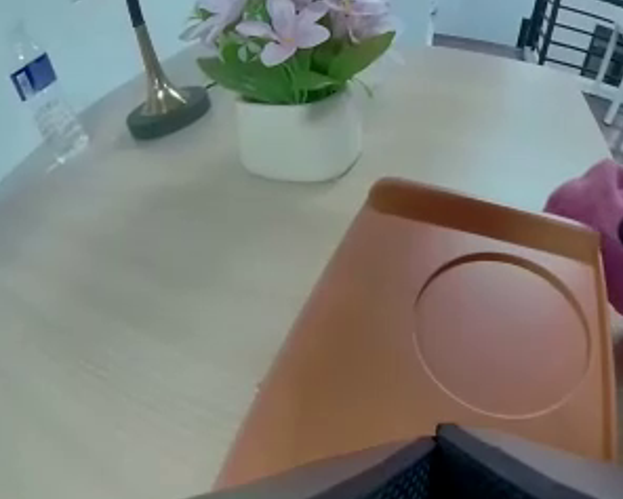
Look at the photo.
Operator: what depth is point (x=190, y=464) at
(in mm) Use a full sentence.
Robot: The camera is separated from point (x=190, y=464) by 171 mm.
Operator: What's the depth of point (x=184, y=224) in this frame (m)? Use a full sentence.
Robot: Seen from the camera, point (x=184, y=224) lies at a depth of 0.32 m.
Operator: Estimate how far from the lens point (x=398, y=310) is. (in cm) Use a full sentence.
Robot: Looking through the camera, point (x=398, y=310) is about 13 cm away.
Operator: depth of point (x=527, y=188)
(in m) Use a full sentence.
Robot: The camera sees point (x=527, y=188) at a depth of 0.27 m.
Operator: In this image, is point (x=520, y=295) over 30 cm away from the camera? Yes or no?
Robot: no
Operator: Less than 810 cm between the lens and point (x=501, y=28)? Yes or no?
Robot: yes
